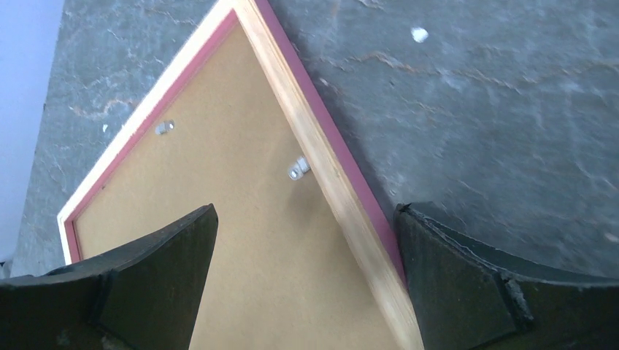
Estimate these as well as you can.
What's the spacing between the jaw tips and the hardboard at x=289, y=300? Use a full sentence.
Measured at the fingertips, my distance to the hardboard at x=289, y=300 is 2.5 inches.
